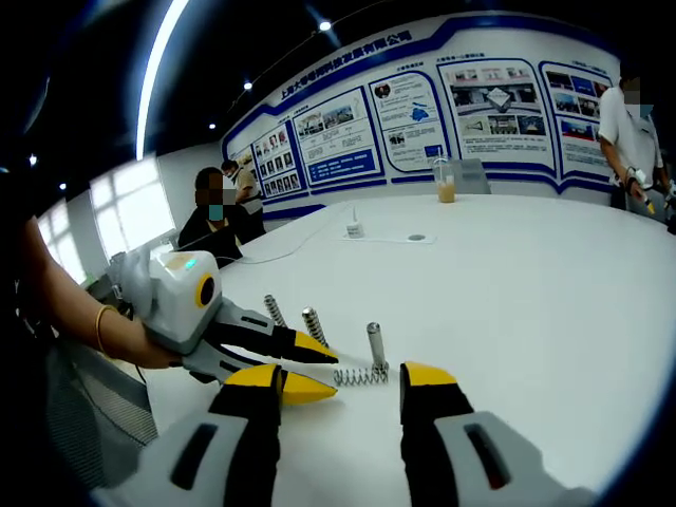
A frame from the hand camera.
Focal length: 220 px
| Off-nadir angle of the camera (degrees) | 70 deg |
